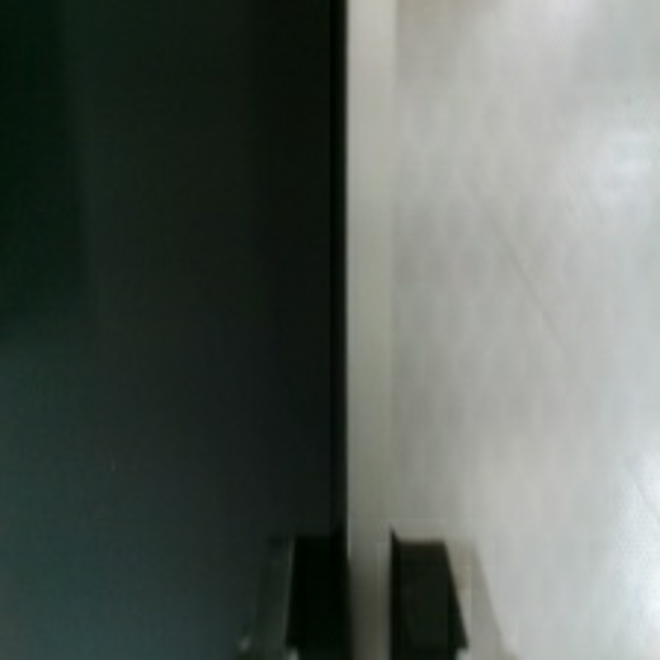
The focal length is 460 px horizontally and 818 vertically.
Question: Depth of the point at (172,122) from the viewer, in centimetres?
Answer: 10.7 cm

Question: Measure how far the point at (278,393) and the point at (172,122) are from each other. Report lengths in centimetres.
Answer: 4.3 cm

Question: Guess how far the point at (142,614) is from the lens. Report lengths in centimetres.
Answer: 11.7 cm

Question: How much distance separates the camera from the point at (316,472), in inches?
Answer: 4.4 in

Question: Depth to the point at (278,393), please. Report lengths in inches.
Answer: 4.4 in

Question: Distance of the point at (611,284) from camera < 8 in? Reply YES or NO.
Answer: YES

